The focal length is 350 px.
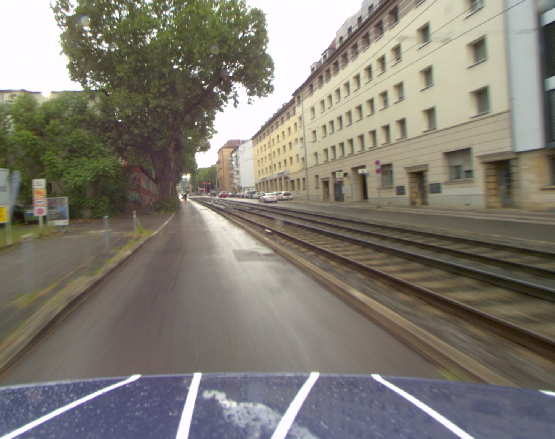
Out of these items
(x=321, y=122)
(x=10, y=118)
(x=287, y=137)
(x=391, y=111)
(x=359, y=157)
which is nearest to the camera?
(x=10, y=118)

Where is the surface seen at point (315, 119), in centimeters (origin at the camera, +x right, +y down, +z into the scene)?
(442, -1287, 4622)

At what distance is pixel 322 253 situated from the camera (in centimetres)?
1084

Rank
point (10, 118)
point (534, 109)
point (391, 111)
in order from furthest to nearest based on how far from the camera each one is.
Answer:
point (391, 111)
point (10, 118)
point (534, 109)

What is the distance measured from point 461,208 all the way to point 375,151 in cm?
1046

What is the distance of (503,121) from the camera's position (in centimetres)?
2187

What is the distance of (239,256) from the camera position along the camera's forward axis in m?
9.72

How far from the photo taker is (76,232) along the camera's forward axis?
14.4 m

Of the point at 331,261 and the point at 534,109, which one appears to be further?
the point at 534,109

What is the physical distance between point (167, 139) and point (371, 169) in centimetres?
1919

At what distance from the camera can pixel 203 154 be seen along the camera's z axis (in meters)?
59.4

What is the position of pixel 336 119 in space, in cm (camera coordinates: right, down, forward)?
(606, -1121, 4086)

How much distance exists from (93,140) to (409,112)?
23.7 metres

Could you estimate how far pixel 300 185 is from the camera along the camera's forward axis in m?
64.2

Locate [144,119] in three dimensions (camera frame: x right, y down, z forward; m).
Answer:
(-8.97, -6.72, 21.72)

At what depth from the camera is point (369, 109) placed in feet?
113

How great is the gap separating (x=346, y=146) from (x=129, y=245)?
3269 cm

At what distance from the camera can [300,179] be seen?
62836 mm

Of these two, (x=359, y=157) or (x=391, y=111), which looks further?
(x=359, y=157)

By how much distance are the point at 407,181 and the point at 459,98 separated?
731 centimetres

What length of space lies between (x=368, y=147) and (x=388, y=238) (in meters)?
22.1

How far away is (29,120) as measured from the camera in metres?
18.8

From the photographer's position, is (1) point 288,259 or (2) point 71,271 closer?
(2) point 71,271
